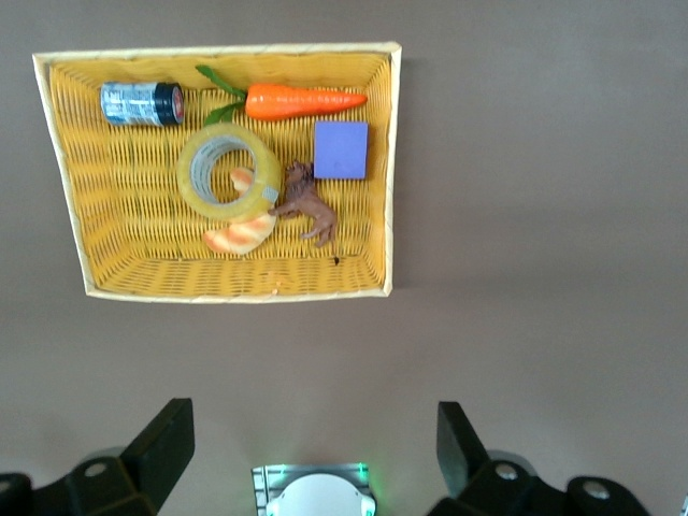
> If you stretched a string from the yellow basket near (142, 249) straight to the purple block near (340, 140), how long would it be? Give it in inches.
About 12.4 inches.
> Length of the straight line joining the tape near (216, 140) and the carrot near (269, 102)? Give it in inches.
Around 3.0 inches.
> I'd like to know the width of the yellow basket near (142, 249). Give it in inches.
Close to 15.1 inches.
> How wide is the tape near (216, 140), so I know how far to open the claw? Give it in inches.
Something like 4.7 inches.
